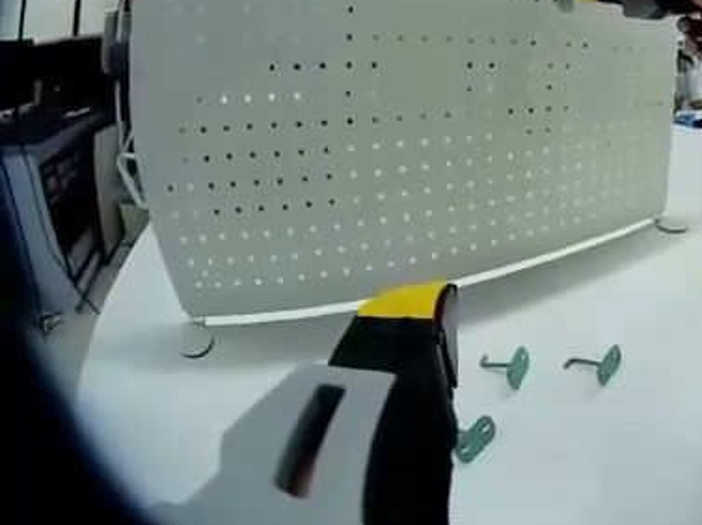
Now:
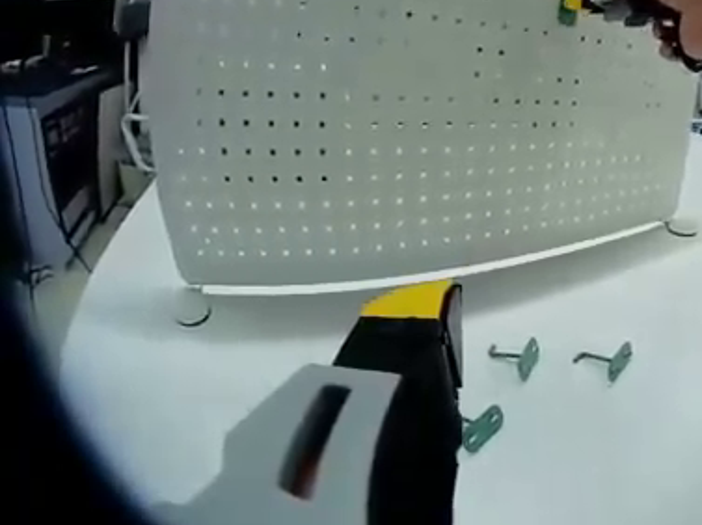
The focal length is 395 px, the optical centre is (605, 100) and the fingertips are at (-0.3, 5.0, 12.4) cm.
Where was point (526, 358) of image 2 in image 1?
[515, 367]
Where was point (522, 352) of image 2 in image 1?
[511, 362]
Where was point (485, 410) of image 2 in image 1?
[476, 421]
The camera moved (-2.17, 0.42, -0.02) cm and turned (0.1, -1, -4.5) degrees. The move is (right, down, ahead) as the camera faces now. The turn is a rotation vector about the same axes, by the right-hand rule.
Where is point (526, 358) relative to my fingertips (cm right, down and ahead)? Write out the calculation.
In image 1: (515, 367)
Lens distortion: too large to triangulate
Depth by eye ≈ 26.7 cm
Right of the camera ≈ -6.5 cm
Down from the camera ≈ 21.1 cm
From the fingertips = (right, down, depth) − fingertips = (-6.5, 21.1, 26.7) − (-0.3, 5.0, 12.4) = (-6.2, 16.1, 14.3) cm
Would closing now pinch that exact spot? no
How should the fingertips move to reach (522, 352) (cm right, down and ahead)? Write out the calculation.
In image 1: (511, 362)
Lens distortion: too large to triangulate
Depth by eye ≈ 26.7 cm
Right of the camera ≈ -6.7 cm
Down from the camera ≈ 20.5 cm
From the fingertips = (right, down, depth) − fingertips = (-6.7, 20.5, 26.7) − (-0.3, 5.0, 12.4) = (-6.4, 15.5, 14.3) cm
Would closing now pinch that exact spot? no
